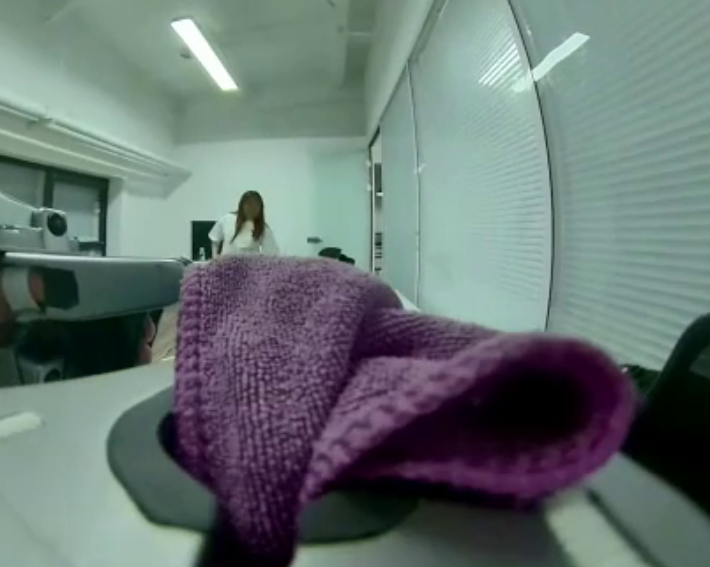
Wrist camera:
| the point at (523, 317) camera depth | 2.8 feet |
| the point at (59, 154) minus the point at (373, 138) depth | -6.1 feet |
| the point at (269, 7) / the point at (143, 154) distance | 7.3 feet |
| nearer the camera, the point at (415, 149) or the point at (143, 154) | the point at (415, 149) |
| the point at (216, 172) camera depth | 11.1 feet |
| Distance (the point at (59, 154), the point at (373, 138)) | 12.4 feet |
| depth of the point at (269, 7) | 5.4 feet |
